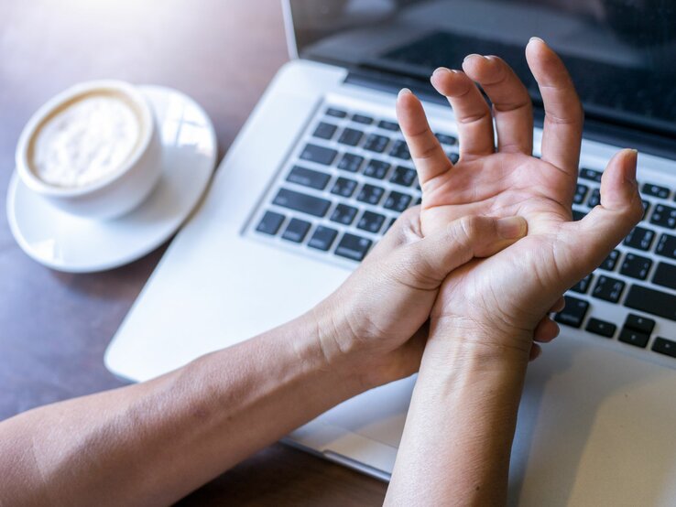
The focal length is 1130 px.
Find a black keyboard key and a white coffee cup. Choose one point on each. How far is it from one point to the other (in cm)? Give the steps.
Black keyboard key: pixel (301, 202), depth ≈ 73.9 cm
White coffee cup: pixel (92, 150), depth ≈ 74.4 cm
Difference in the image plane ≈ 14.3 cm
Depth difference = 74.4 − 73.9 = 0.5 cm
Total distance = √(difference in the image plane² + depth difference²) = √(14.3² + 0.5²) = 14.3 cm
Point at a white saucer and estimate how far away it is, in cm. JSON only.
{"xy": [136, 225], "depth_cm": 75.8}
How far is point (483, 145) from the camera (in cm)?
66.8
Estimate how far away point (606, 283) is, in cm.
67.2
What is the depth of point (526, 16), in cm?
69.7
